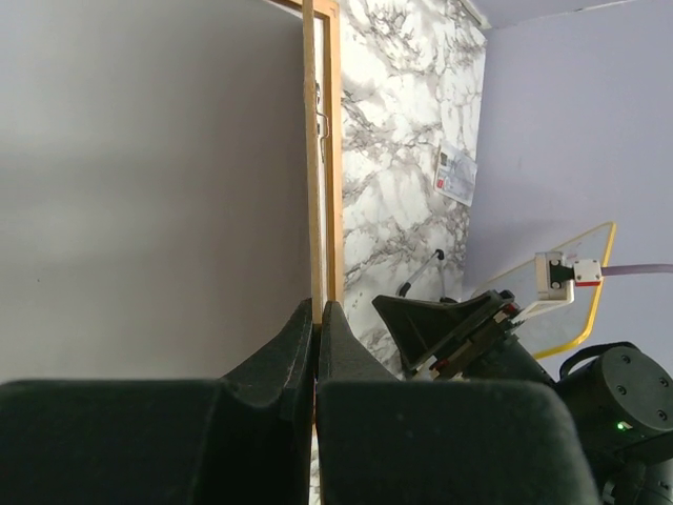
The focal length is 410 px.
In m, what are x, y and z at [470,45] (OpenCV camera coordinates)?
(0.226, -0.367, 0.709)

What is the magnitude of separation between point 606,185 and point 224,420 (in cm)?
82.8

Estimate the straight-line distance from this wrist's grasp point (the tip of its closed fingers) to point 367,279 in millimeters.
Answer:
385

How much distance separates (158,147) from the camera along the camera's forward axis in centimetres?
28.3

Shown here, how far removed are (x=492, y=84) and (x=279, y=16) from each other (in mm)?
586

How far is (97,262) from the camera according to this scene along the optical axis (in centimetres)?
26.1

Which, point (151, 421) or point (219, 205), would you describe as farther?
point (219, 205)

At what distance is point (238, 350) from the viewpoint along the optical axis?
0.368 meters

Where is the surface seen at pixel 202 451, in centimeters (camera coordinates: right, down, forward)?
(-1.1, 1.6, 3.4)

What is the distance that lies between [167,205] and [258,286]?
0.115 meters

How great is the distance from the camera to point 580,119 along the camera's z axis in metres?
0.721

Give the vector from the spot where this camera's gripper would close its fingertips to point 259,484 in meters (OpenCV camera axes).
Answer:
(-0.004, 0.012, -0.094)

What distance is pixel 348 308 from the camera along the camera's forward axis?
504 mm

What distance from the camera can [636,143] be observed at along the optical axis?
0.678 m

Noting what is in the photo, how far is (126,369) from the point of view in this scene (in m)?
0.287

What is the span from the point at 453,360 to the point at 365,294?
18.6 cm

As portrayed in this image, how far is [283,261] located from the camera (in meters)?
0.400

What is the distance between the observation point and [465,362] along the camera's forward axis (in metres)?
0.357

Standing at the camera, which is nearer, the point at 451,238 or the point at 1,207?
the point at 1,207

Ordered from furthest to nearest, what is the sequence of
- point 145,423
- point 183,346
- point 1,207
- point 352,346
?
point 183,346, point 1,207, point 352,346, point 145,423

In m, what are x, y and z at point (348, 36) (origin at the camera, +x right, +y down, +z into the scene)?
(0.009, -0.235, 0.435)

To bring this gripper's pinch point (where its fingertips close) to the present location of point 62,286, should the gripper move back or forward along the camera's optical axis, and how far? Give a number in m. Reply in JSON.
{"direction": "forward", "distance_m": 0.098}

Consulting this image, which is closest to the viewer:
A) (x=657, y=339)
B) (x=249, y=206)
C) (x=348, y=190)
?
(x=249, y=206)

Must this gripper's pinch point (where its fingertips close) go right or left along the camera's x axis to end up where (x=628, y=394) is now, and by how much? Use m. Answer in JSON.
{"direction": "right", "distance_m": 0.198}

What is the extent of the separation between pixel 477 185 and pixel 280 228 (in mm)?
565

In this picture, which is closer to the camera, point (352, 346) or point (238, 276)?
point (352, 346)
